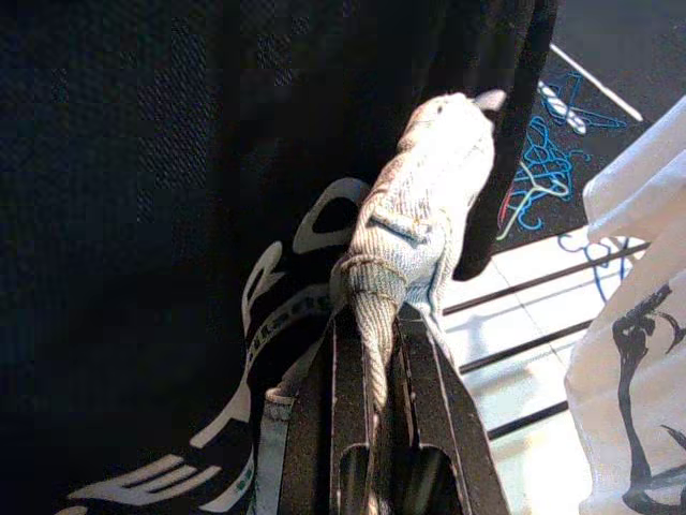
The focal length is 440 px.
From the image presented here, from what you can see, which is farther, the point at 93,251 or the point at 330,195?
the point at 330,195

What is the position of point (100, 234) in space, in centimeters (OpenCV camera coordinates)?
(-5.1, -0.4, 8.9)

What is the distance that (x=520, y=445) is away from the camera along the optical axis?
76.1 centimetres

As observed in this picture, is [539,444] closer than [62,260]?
No

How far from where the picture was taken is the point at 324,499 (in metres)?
0.063

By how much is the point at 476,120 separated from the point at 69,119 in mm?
92

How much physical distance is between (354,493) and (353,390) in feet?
0.051

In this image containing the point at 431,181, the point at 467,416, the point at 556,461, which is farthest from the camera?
the point at 556,461

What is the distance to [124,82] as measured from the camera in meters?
0.071

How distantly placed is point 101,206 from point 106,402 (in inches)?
2.63

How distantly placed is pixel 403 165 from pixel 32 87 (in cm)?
7.8

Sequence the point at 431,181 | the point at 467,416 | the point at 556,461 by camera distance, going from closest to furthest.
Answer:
1. the point at 467,416
2. the point at 431,181
3. the point at 556,461

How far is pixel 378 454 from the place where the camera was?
0.071 meters

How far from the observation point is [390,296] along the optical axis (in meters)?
0.092

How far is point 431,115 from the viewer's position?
11.6cm

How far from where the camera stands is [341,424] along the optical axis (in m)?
0.068

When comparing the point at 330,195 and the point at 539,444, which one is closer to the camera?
the point at 330,195

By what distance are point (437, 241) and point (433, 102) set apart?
0.040 metres

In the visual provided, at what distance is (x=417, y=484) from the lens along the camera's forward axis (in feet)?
0.213

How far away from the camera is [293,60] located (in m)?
0.099

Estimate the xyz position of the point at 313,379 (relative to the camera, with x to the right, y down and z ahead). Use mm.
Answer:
(-6, 23, 80)

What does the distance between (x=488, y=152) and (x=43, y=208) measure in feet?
0.334

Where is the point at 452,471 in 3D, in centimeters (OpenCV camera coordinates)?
(1.5, 3.1, 6.2)
